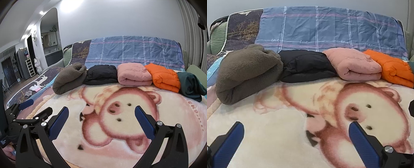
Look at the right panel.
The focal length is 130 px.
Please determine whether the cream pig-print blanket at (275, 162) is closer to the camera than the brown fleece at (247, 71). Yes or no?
Yes
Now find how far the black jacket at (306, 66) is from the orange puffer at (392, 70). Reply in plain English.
As the crow flies, the orange puffer at (392, 70) to the black jacket at (306, 66) is 360 mm.
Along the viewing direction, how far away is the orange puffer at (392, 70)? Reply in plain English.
Along the camera's viewing axis, the orange puffer at (392, 70) is 455 mm out.
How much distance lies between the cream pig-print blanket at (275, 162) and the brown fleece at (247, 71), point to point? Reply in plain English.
The estimated distance from the brown fleece at (247, 71) to the cream pig-print blanket at (275, 162) is 285 mm.
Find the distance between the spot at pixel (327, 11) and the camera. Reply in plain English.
The spot at pixel (327, 11) is at a depth of 1100 mm.
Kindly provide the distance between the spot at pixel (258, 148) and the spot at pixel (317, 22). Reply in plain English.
Going straight from the spot at pixel (258, 148) to the spot at pixel (317, 22) covers 1130 mm.
